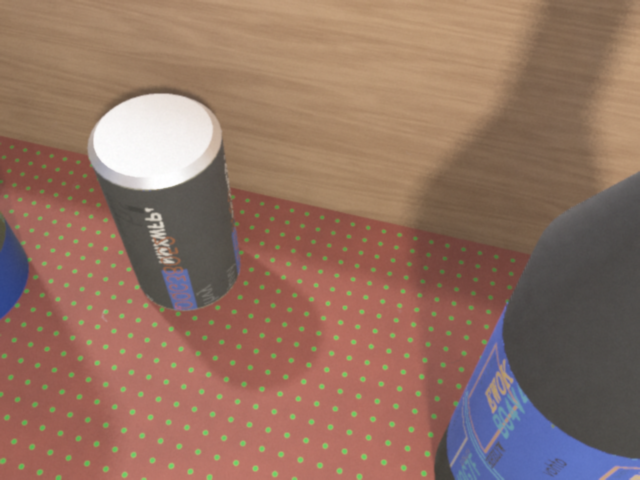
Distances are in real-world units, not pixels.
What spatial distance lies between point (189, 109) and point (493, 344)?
192 mm

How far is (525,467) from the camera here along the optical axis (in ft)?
0.775

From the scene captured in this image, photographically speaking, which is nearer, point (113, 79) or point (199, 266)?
point (199, 266)

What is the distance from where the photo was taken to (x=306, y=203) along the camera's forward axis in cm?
45.1

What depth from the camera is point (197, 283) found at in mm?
374

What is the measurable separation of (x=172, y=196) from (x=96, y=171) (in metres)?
0.039

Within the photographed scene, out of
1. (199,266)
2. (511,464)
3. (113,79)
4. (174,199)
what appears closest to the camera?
(511,464)

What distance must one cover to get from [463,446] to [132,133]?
0.703ft

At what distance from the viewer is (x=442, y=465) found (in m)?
0.322

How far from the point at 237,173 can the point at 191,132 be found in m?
0.126

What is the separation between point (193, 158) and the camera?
30.9 centimetres

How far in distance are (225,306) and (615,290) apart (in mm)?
273

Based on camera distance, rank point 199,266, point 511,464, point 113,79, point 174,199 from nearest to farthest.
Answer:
point 511,464 < point 174,199 < point 199,266 < point 113,79

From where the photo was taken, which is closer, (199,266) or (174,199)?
(174,199)

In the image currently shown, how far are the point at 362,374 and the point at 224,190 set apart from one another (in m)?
0.134

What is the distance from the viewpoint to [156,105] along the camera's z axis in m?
0.331

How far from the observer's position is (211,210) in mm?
336

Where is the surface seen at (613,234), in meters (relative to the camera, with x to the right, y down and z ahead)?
(0.077, -0.001, 0.169)

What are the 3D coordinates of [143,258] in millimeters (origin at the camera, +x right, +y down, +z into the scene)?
(-97, 10, 355)

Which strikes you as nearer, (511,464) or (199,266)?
(511,464)

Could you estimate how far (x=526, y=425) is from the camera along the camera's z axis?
0.718 ft

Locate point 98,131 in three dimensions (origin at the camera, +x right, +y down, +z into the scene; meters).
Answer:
(-0.110, -0.054, 0.319)

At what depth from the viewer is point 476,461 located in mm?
270
